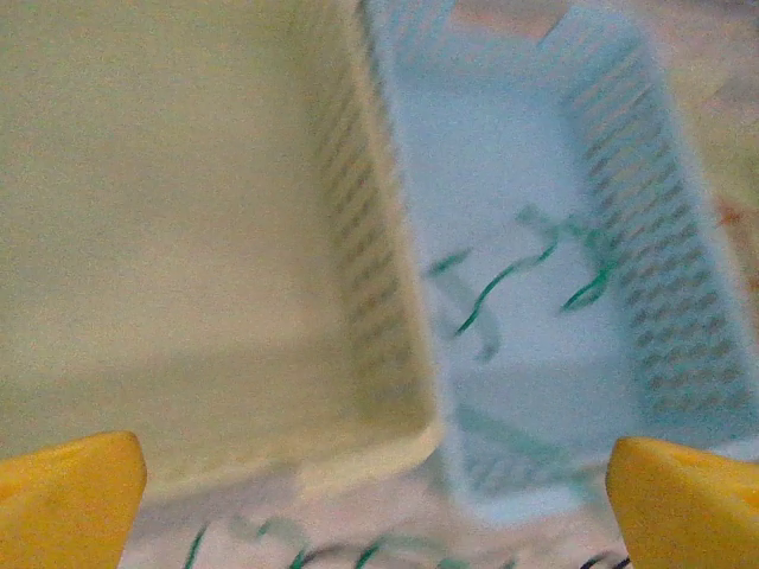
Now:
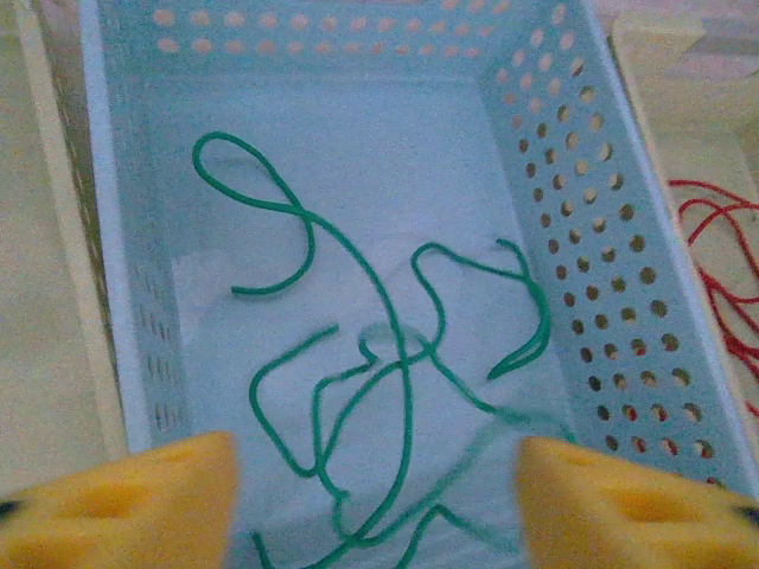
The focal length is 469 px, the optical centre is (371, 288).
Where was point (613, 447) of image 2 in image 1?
[647, 368]
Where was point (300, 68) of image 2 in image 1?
[442, 75]
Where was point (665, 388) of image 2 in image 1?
[691, 315]
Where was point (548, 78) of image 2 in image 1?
[615, 106]
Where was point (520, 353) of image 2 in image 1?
[580, 297]
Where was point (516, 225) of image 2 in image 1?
[580, 208]
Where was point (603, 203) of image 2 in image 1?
[652, 189]
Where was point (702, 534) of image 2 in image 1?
on the gripper
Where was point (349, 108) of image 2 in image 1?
[470, 108]
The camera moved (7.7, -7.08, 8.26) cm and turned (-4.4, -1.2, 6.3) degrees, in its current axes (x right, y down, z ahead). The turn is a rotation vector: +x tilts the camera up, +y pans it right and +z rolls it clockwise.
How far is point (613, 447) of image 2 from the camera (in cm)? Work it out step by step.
In image 1: (647, 368)
Lens distortion: small
With the camera's turn undone = (647, 368) rotated by (4.4, 1.2, -6.3) degrees = (663, 301)
Shift in y = 301 - 447 = -146 px
Pixels from centre = 301 - 288 = 13 px
Depth = (focal length * move down - pixels from centre * move ahead) / shift = (469 * (-7.08) - 13 * 8.26) / (-146) = (-3320.52 - 107.38) / (-146) = -3427.9 / (-146) = 23.5 cm
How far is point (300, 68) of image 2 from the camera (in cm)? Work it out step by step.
In image 1: (442, 75)
Lens distortion: small
With the camera's turn undone = (442, 75) rotated by (4.4, 1.2, -6.3) degrees = (428, 22)
Shift in x = 428 - 300 = 128 px
Pixels from centre = 428 - 371 = 57 px
Depth = (focal length * move right - pixels from centre * move ahead) / shift = (469 * 7.7 - 57 * 8.26) / 128 = (3611.3 - 470.82) / 128 = 3140.48 / 128 = 24.5 cm
